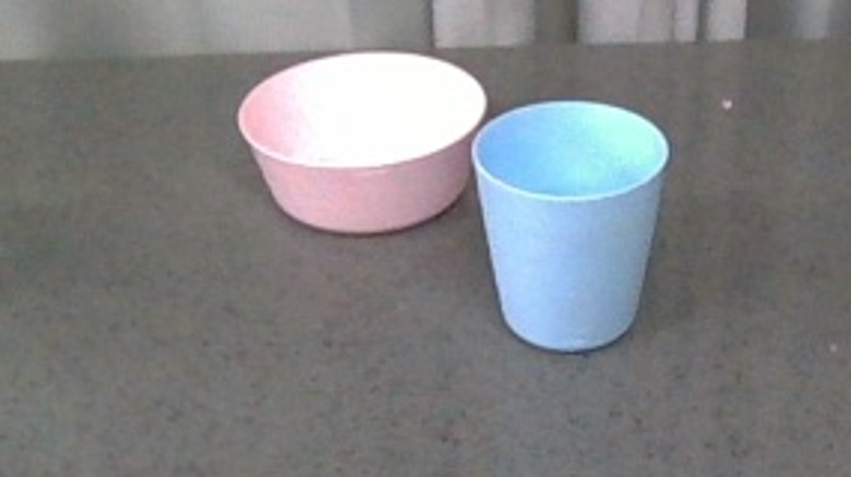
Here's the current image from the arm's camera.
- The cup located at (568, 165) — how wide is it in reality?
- Roughly 64 millimeters.
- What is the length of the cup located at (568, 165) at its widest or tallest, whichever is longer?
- Roughly 104 millimeters.
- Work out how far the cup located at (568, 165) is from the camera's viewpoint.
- Roughly 505 millimeters.
